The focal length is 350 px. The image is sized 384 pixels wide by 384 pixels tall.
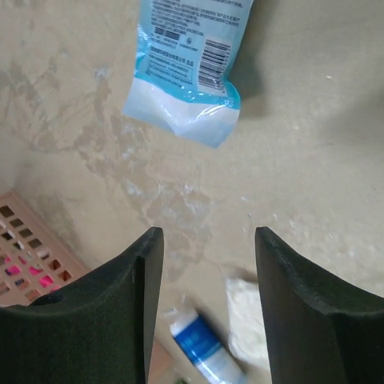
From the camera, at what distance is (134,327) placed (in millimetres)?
93

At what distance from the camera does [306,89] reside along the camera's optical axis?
0.616ft

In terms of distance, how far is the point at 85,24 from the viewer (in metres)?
0.280

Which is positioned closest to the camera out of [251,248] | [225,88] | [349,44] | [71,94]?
[349,44]

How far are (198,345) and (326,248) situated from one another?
0.517 feet

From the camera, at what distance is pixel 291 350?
0.082 m

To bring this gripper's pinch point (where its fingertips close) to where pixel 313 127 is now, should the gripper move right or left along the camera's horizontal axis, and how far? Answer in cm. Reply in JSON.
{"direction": "right", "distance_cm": 6.1}

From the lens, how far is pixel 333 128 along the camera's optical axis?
186 mm

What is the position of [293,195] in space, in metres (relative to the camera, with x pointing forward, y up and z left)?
(0.218, -0.002, -0.065)

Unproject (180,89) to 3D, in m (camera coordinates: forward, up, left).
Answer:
(0.210, 0.062, 0.007)

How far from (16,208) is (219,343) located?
1.087 ft

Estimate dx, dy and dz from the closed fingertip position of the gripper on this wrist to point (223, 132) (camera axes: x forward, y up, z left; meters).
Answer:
(0.057, 0.053, -0.011)

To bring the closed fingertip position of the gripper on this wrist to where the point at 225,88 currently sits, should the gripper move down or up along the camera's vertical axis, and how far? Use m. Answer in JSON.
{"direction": "up", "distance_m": 0.076}

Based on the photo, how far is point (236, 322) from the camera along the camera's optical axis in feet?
0.909

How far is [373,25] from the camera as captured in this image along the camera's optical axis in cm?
15.7

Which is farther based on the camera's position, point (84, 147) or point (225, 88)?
point (84, 147)

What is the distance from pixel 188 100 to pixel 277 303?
0.143 metres

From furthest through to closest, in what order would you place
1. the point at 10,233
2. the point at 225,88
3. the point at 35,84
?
1. the point at 10,233
2. the point at 35,84
3. the point at 225,88

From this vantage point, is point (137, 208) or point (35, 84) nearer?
point (137, 208)

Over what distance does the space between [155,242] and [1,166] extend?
45.0 cm

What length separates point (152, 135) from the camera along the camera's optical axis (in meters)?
0.280

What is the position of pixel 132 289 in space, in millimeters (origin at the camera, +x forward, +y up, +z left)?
(93, -26, 15)

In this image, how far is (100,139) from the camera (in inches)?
12.84

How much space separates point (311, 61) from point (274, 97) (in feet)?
0.093

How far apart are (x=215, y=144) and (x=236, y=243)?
8.8 centimetres

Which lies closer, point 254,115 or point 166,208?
point 254,115

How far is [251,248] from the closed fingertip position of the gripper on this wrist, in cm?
11.7
